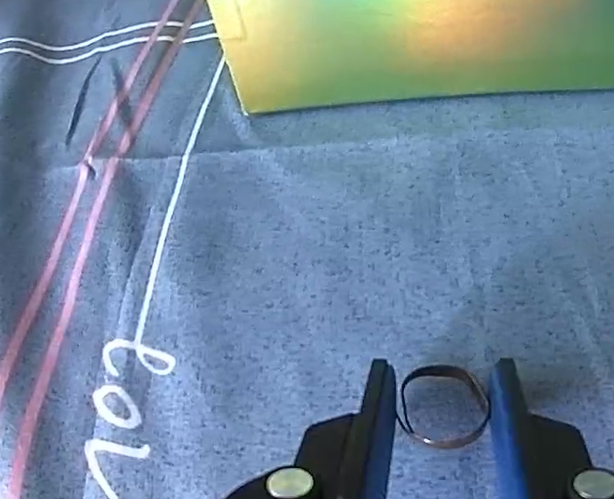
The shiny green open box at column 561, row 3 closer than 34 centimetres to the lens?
yes

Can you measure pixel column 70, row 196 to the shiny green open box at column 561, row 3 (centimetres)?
about 18.6 centimetres

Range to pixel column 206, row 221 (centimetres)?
about 18.2 centimetres

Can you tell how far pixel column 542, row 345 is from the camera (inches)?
about 5.2 inches

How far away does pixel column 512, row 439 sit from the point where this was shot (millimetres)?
about 85 millimetres

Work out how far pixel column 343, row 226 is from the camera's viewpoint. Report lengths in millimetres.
about 168 millimetres

